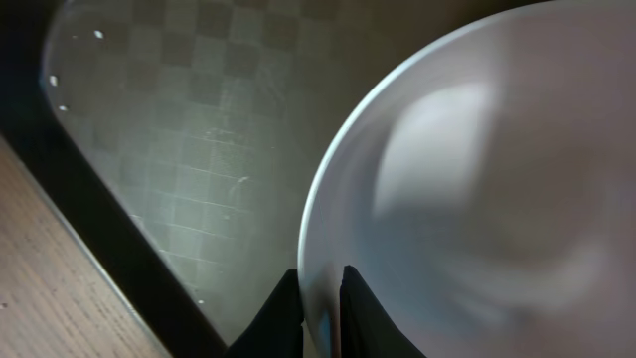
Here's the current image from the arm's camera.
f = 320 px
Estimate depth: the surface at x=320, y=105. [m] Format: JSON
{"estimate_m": 0.120}
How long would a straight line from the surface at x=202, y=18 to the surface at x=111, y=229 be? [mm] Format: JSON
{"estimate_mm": 89}
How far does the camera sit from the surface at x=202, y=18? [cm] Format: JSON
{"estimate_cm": 11.7}
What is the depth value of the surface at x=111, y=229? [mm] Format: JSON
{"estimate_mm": 129}
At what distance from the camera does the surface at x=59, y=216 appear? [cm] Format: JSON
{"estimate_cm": 11.9}
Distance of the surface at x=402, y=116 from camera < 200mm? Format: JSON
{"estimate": true}
